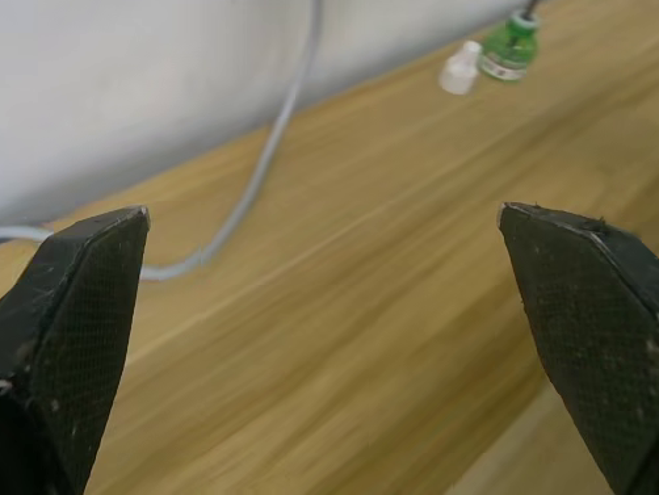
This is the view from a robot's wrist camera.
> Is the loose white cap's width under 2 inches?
yes
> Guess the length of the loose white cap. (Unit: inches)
1.6 inches
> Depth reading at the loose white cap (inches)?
15.9 inches
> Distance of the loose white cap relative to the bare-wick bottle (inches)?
2.1 inches
